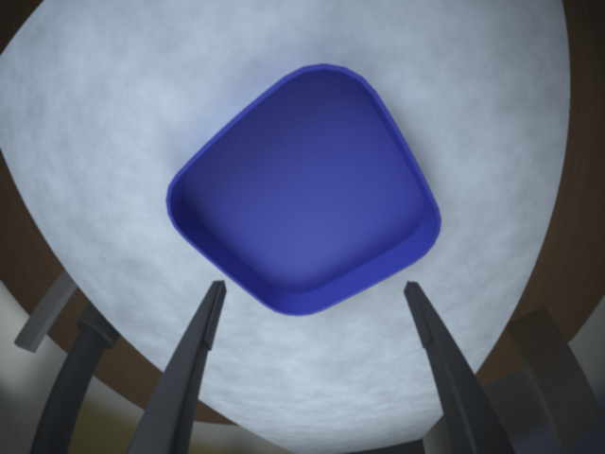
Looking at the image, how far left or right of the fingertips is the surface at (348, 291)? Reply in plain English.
From here, 37 mm to the right.
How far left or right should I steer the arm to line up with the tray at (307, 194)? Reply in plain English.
Roughly 3 mm to the left.
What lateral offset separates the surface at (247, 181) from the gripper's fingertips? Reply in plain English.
53 mm to the left, approximately.
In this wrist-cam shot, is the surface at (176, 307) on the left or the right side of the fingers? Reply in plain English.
The answer is left.
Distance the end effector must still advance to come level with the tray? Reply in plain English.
Close to 105 mm.
